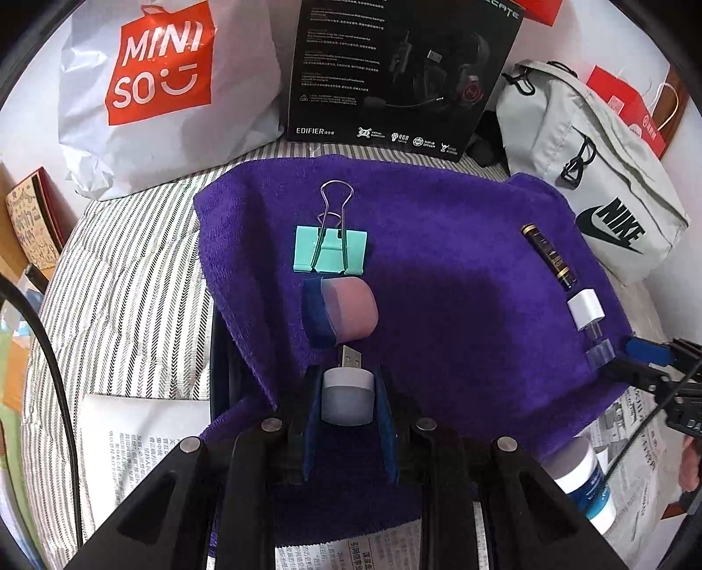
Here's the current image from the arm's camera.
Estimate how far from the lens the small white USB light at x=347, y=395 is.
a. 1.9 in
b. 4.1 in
b
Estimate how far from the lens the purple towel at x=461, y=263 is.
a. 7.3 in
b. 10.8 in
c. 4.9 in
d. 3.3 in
a
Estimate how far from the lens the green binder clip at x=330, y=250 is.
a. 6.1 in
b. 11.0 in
a
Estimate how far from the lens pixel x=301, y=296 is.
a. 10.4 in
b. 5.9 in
b
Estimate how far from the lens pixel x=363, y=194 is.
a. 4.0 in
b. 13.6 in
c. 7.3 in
c
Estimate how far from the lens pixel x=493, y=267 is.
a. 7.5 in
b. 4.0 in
a
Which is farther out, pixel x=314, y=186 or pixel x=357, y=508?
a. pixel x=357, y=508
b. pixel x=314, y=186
b
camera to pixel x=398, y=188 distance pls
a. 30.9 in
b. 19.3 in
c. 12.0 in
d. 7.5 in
d
